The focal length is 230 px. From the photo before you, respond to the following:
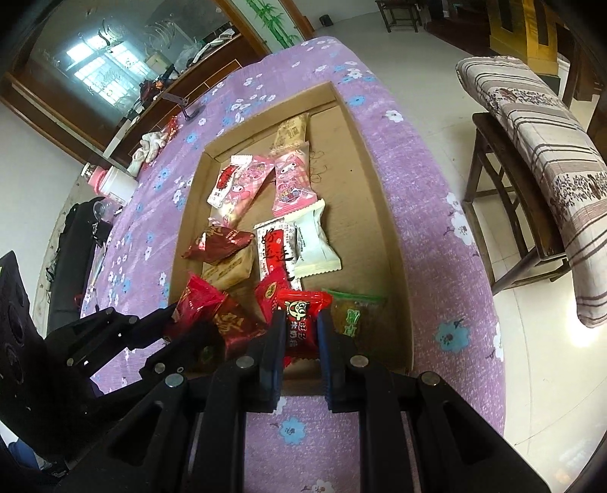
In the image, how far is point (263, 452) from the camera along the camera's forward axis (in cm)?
13.7

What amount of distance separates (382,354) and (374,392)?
0.252 feet

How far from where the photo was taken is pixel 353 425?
122mm

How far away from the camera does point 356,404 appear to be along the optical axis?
0.066m

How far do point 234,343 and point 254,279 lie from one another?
64 mm

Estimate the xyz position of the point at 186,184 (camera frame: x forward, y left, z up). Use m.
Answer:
(0.354, 0.198, 0.121)

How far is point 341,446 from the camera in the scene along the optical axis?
0.117 metres

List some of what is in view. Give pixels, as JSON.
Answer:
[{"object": "floor", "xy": [585, 330]}, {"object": "window", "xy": [99, 71]}]

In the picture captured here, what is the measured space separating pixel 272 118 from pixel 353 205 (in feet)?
0.588

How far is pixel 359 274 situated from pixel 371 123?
0.534ft

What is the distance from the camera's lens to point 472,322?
113mm

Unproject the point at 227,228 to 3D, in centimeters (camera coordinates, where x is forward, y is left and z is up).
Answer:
(23.0, 7.6, 2.8)

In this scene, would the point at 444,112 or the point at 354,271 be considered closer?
the point at 354,271

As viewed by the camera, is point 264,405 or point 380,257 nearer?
point 264,405

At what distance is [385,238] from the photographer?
159 millimetres

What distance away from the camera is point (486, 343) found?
0.104m

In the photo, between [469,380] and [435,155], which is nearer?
[469,380]

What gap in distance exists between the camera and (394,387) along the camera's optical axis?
63 mm
